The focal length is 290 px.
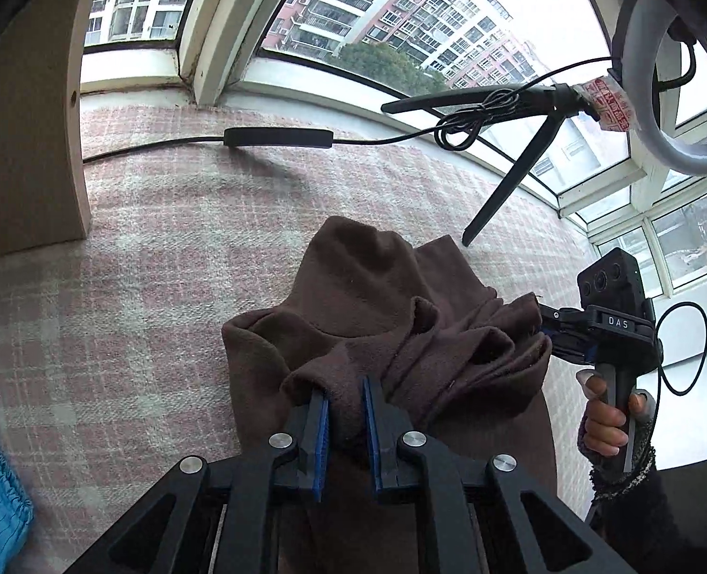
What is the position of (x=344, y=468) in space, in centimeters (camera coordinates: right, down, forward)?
(-0.3, 6.7, 9.6)

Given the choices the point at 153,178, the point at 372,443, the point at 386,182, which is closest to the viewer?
the point at 372,443

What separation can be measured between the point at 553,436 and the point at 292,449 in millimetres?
380

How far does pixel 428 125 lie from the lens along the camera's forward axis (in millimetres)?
302

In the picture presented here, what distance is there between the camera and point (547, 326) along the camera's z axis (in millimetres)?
214

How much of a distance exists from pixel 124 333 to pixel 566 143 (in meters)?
0.695

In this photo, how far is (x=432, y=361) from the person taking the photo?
12.8cm

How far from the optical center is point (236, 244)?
0.148 m

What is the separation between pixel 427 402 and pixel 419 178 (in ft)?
0.725

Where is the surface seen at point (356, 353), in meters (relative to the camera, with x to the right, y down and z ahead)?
(0.001, 0.027, 0.118)

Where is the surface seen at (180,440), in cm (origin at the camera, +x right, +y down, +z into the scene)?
(-7.5, 6.6, 10.0)

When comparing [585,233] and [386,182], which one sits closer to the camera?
[386,182]

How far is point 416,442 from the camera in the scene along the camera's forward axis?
2.80 inches

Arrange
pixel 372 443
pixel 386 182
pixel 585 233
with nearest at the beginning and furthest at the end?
pixel 372 443 < pixel 386 182 < pixel 585 233

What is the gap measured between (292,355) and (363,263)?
67mm

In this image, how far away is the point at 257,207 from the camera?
0.162m

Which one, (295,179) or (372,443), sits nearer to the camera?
(372,443)

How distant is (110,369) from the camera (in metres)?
0.093

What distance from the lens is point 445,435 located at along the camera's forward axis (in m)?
0.127

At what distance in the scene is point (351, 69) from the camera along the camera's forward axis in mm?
231

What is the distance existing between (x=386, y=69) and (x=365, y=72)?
23 millimetres

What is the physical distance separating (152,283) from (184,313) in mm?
22
